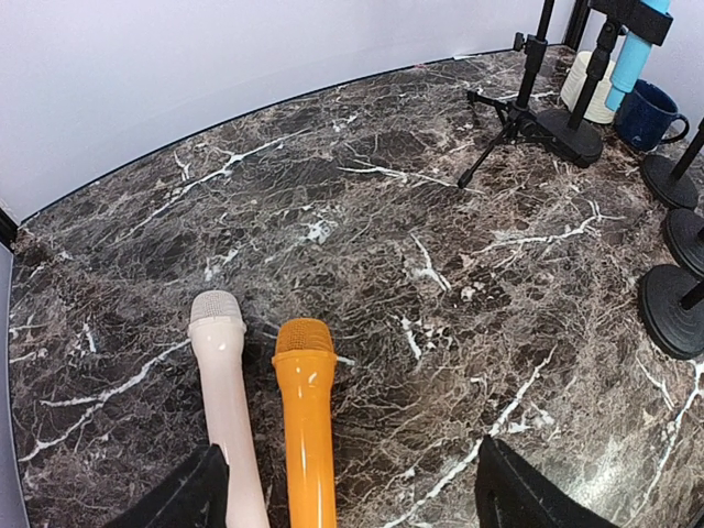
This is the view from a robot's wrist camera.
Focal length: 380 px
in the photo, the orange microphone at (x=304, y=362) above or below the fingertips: above
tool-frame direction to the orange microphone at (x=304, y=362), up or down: down
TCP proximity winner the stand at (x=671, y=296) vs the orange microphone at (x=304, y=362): the orange microphone
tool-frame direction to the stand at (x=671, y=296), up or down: down
